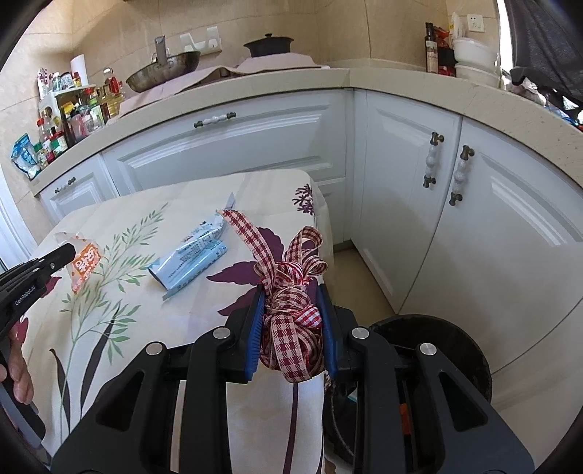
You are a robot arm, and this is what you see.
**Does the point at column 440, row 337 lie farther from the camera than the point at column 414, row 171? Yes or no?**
No

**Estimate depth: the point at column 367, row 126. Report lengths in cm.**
58.6 cm

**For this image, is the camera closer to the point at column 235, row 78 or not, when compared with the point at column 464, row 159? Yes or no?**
No

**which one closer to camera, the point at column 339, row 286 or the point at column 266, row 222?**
The point at column 266, row 222

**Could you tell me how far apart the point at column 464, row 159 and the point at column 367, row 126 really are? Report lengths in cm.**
37.3 cm

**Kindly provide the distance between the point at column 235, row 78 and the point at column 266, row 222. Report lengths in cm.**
45.9 cm

